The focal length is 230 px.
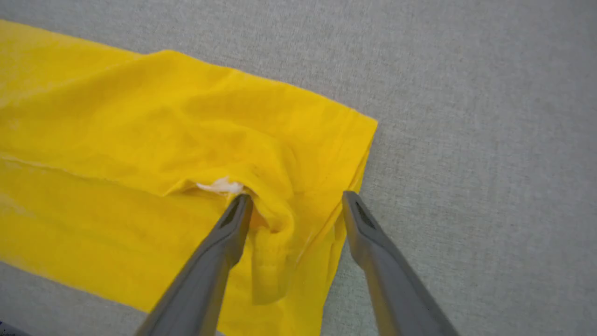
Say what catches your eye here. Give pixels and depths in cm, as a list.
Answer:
- small white label [221,185]: 11.5 cm

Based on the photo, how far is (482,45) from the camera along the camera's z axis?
0.160 m

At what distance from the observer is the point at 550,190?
5.58 inches

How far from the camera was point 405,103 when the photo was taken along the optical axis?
5.77 inches

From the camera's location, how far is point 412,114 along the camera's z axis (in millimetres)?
146

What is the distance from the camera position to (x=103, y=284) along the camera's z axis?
0.124 metres

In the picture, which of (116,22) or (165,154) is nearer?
(165,154)

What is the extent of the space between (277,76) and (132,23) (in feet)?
0.364

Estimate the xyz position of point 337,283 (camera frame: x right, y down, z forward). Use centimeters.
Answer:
(2.3, 6.7, 13.1)

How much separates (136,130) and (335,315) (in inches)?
6.10

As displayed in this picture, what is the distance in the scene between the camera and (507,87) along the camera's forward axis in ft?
0.503

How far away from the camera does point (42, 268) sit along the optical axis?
125 millimetres

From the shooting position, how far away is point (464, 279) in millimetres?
132

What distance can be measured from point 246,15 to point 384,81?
0.105 meters

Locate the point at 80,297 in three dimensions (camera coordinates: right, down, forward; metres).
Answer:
(-0.129, 0.078, 0.131)

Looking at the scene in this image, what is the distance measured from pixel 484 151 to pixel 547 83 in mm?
83

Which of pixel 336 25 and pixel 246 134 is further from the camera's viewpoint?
pixel 336 25
